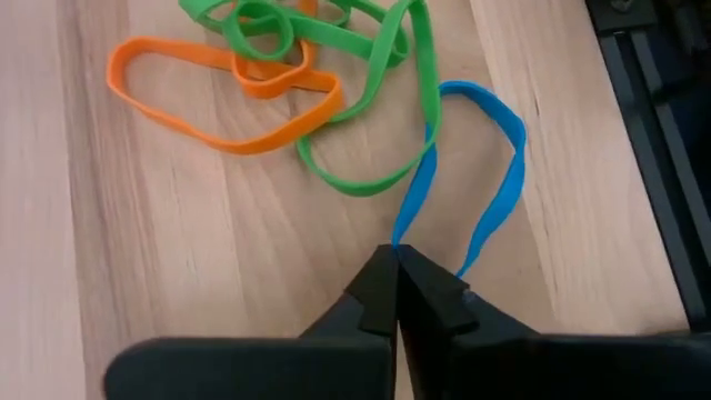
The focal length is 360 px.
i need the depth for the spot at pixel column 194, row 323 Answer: About 0.104m.
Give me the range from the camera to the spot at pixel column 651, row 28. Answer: About 0.124m.
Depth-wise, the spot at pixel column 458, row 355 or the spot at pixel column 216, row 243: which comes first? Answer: The spot at pixel column 458, row 355.
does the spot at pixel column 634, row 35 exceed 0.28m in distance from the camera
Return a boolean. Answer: False
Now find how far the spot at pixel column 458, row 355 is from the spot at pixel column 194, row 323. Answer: About 0.081m.
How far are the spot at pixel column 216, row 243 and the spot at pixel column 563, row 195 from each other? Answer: About 0.113m.
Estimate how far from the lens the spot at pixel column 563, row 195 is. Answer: About 0.119m.
